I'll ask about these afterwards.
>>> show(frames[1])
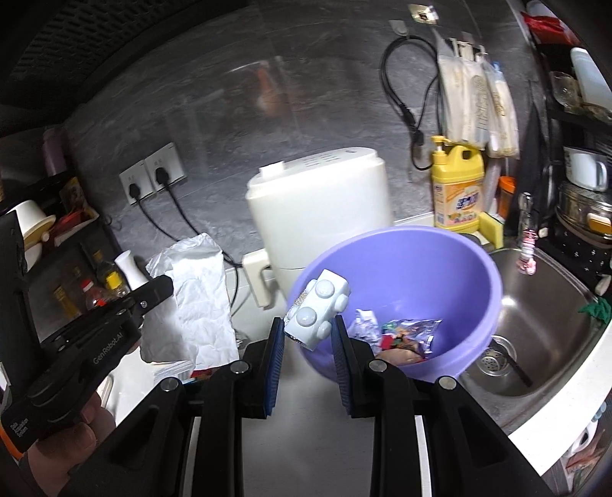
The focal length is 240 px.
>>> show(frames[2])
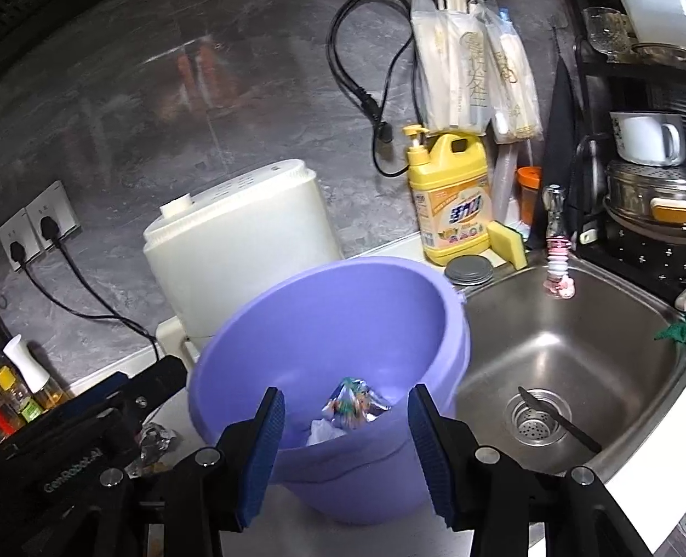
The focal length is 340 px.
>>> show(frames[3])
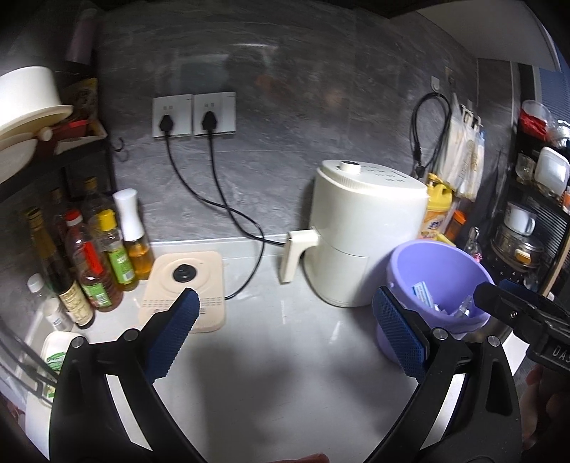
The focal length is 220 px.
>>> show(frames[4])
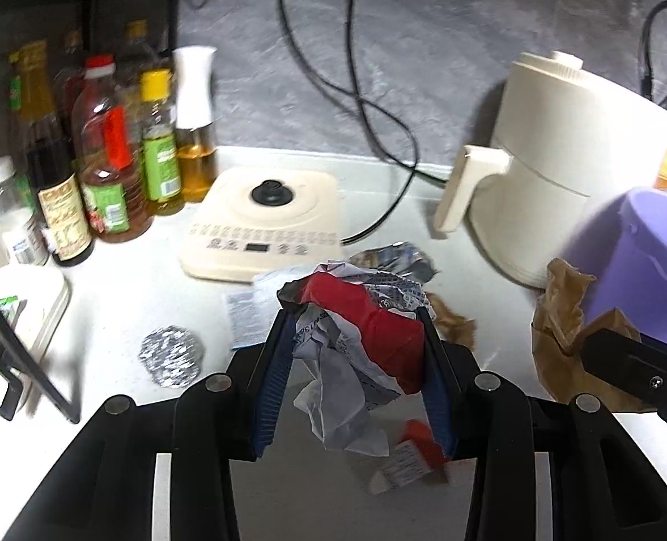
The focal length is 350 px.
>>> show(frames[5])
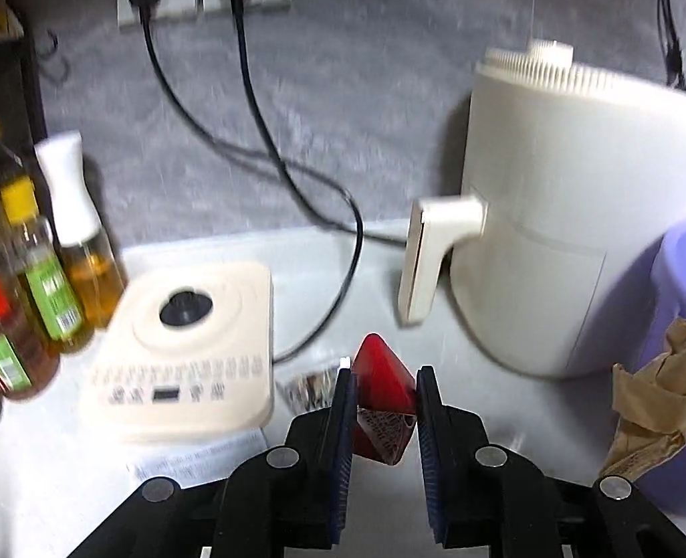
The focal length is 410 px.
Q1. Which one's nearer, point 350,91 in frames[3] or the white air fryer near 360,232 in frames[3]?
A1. the white air fryer near 360,232 in frames[3]

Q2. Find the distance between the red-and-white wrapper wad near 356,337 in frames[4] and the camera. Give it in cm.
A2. ~10 centimeters

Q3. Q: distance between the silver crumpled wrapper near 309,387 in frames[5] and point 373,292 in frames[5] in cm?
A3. ~17 centimeters

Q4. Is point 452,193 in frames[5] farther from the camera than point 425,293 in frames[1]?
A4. yep

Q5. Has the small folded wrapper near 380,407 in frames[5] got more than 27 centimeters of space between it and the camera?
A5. nope

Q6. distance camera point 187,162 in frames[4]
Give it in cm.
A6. ~41 centimeters

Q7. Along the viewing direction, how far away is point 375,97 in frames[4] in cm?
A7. ~44 centimeters

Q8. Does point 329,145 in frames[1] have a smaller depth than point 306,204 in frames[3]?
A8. yep

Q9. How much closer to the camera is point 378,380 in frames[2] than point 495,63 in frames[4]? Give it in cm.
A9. 6 centimeters

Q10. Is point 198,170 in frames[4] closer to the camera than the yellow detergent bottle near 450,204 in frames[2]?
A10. yep

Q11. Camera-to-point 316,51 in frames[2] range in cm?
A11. ~44 centimeters

